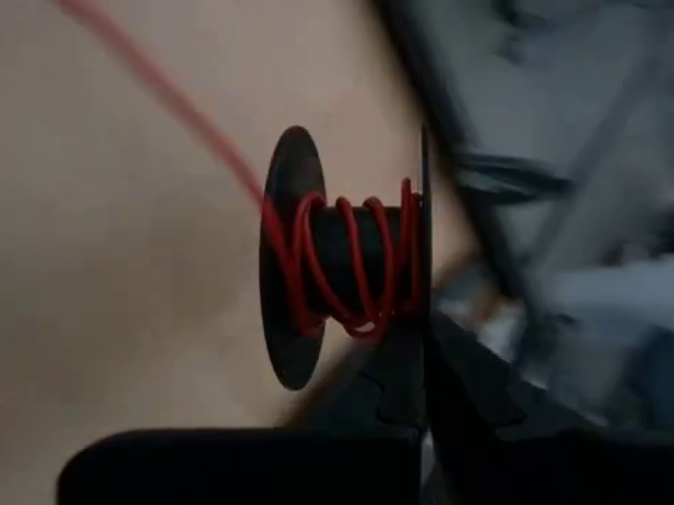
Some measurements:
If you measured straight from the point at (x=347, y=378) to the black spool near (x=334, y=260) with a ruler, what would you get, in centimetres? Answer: I'd say 10.9 cm.
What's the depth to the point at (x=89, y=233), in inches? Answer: Roughly 5.7 in from the viewpoint.
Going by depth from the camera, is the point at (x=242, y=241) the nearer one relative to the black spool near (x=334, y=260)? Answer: no
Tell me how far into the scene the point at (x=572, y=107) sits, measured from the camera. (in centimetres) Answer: The depth is 238.5 cm.
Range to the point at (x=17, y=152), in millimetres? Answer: 135 mm, roughly.
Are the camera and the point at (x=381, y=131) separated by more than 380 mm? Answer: no
